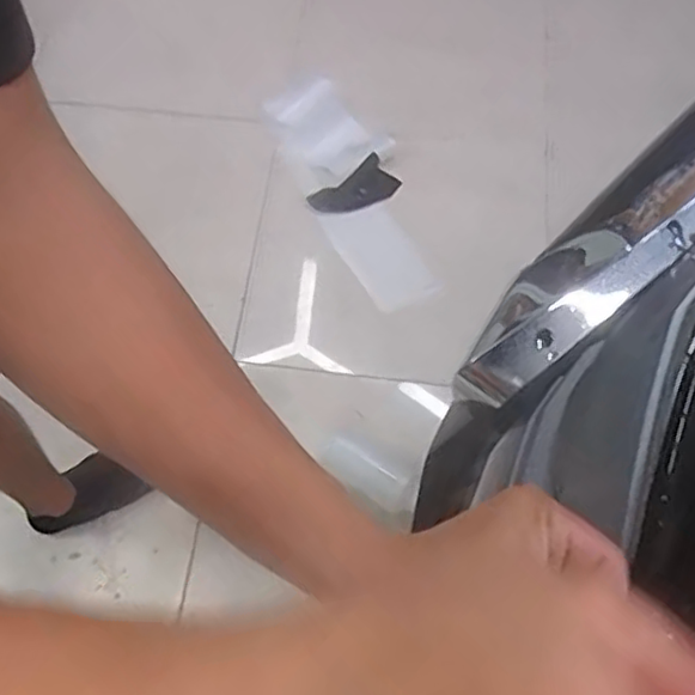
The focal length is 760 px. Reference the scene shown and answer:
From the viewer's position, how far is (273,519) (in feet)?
1.127

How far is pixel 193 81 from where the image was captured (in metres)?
2.384

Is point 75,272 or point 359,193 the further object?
point 359,193

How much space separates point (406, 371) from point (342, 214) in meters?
0.364

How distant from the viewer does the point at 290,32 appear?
236.3 cm

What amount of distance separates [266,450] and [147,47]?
235.4cm

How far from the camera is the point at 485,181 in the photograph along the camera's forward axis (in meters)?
1.849

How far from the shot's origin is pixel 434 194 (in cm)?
193.3

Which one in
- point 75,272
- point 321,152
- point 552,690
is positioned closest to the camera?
point 552,690

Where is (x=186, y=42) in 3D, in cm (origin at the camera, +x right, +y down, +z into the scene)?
(-51.5, -97.3, 240.8)

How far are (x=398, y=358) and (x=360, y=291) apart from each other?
157 mm

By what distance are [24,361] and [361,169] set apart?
137.4 cm

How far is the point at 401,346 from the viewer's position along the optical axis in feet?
5.144

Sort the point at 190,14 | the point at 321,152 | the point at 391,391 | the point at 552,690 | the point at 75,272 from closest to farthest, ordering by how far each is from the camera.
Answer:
the point at 552,690 → the point at 75,272 → the point at 391,391 → the point at 321,152 → the point at 190,14

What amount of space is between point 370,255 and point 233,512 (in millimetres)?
1256

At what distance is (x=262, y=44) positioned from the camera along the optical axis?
93.97 inches

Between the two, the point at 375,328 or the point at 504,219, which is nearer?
the point at 375,328

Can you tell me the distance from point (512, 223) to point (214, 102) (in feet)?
3.673

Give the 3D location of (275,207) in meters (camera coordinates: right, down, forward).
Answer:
(-0.156, -0.304, 1.640)

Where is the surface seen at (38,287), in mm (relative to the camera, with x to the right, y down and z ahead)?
(-133, -26, 327)

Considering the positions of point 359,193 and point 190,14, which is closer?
point 359,193

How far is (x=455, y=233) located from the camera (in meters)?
1.838

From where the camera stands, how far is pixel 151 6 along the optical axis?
2.421 meters
